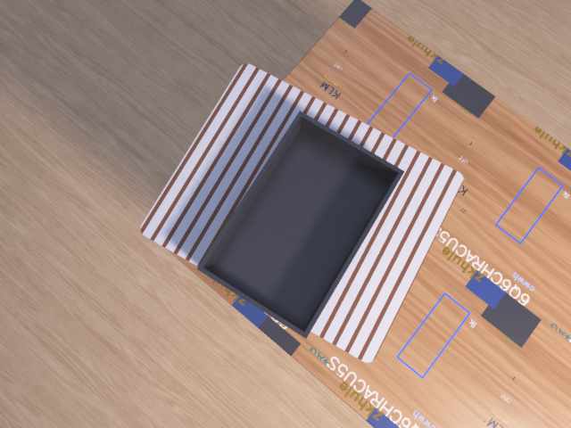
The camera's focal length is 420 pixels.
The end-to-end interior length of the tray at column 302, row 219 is 11.0 inches.
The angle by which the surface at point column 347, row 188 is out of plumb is 90 deg.
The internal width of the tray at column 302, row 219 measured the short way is 6.9 inches.
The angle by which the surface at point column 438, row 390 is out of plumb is 90 deg.
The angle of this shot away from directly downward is 10 deg.
